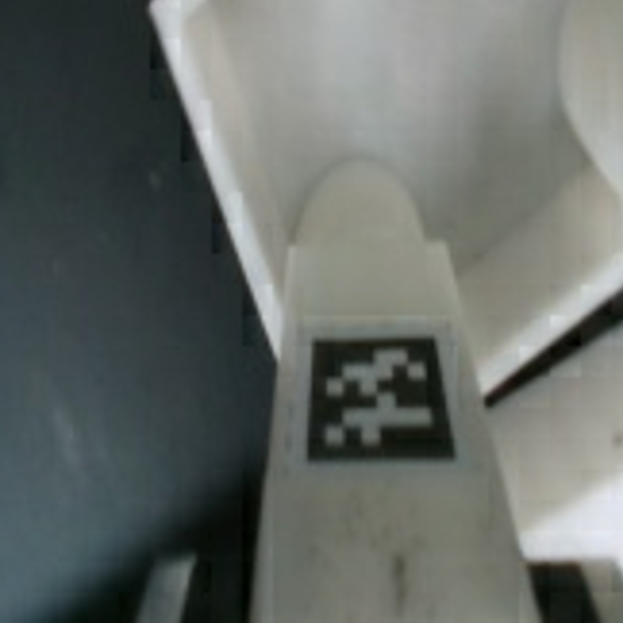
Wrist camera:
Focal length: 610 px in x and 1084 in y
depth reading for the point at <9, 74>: 14 centimetres
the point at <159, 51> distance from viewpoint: 14 centimetres
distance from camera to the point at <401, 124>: 14 centimetres
